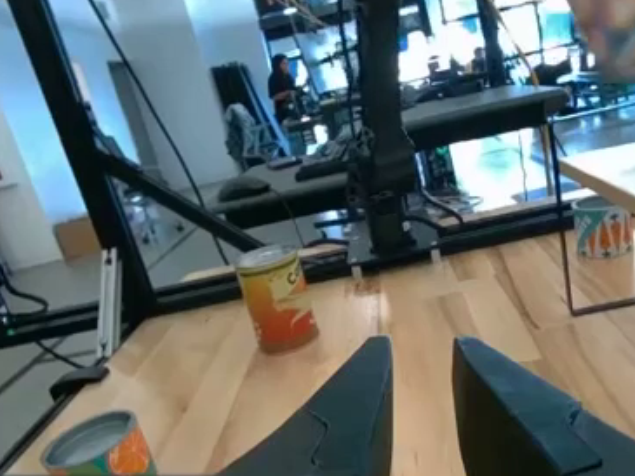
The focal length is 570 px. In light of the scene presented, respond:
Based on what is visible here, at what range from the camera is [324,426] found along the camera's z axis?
0.069 m

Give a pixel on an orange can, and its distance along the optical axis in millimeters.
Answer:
(279,299), 574 millimeters

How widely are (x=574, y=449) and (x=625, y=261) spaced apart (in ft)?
1.976

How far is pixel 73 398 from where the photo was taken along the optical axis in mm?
616

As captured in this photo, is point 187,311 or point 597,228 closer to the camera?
point 597,228

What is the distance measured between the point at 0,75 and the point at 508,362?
534.6 cm

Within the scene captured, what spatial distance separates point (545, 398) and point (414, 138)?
3.612ft

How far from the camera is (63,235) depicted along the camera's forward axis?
15.786 feet

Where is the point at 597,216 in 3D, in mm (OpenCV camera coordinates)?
(311, -24, 599)

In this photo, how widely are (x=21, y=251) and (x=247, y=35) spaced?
8.444 feet

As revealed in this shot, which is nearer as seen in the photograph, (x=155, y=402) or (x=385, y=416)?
(x=385, y=416)

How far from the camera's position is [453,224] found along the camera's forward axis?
79.8 centimetres

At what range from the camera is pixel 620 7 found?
0.351 meters

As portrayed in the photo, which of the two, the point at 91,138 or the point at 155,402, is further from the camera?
the point at 91,138

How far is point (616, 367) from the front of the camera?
1.336 ft

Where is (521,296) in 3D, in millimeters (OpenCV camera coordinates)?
(213, 61, 569)

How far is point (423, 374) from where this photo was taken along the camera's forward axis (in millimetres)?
476

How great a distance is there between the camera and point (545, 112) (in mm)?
1078
